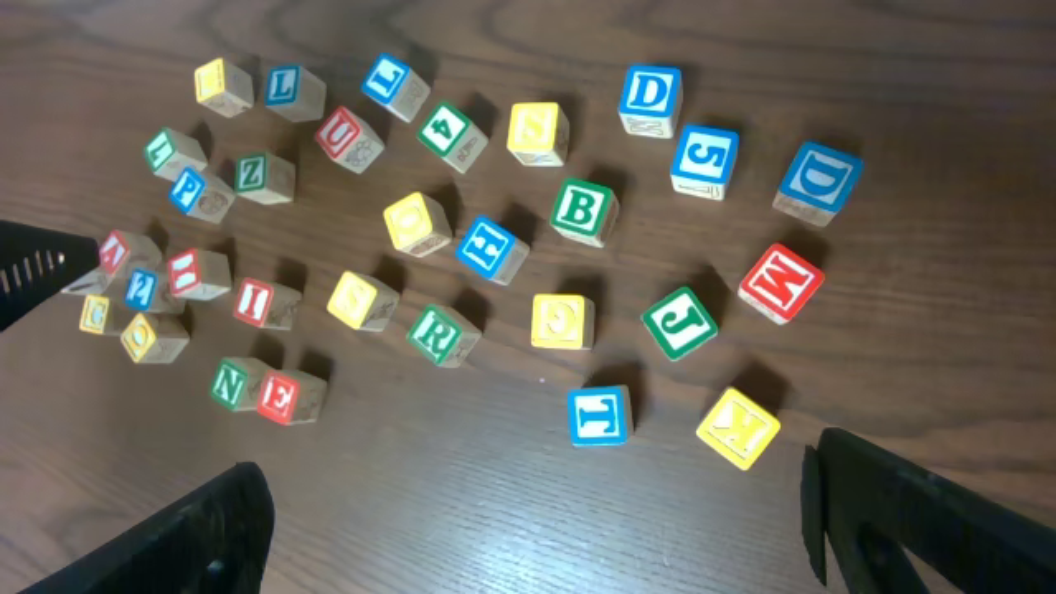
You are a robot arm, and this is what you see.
Would a ruler show the yellow cube at (738,428) as wider than 0.01 m? Write 1 for yes and 0 for no. 1
I'd like the distance from the camera to the green cube at (584,215). Use metres. around 0.307 m
